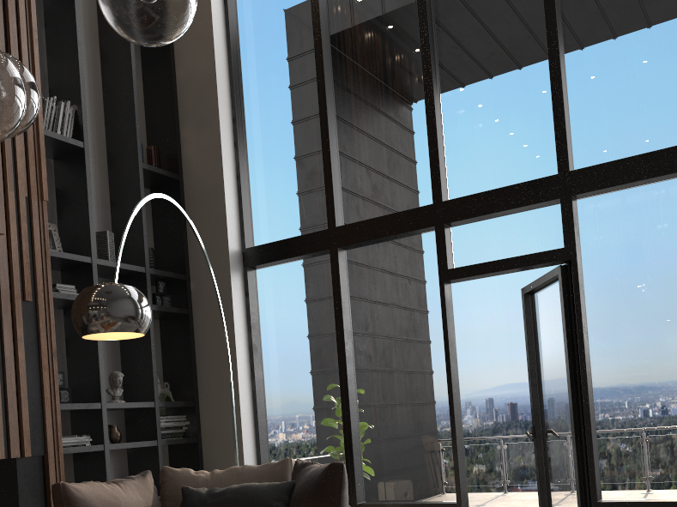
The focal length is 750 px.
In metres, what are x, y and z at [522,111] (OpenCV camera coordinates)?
(1.21, -0.91, 5.20)

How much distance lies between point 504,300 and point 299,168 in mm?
17888

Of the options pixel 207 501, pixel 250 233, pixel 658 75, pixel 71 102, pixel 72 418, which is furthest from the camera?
pixel 250 233

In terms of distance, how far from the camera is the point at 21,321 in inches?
179

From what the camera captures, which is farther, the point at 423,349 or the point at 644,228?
the point at 423,349

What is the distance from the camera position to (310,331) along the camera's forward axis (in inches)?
229

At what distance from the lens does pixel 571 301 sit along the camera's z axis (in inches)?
189

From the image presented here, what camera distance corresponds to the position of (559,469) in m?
5.00

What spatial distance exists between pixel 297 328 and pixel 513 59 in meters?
2.42

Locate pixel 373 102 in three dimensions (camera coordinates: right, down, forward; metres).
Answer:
(0.26, -1.08, 5.82)

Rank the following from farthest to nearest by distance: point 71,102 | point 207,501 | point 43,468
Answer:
point 71,102
point 43,468
point 207,501

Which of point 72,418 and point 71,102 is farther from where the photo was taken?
point 71,102

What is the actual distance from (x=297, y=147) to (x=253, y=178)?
0.47 metres

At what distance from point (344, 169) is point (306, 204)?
406 millimetres

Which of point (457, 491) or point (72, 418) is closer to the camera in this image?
point (457, 491)

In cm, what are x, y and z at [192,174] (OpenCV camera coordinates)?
(-118, -62, 632)

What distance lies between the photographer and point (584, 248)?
4.82 metres

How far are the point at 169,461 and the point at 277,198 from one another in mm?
2312

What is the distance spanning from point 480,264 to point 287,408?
6.28 ft

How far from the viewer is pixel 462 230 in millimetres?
5282

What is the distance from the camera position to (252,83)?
6.46 meters

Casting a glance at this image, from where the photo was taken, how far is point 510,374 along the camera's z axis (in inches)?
888

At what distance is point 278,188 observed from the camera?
6.18 metres
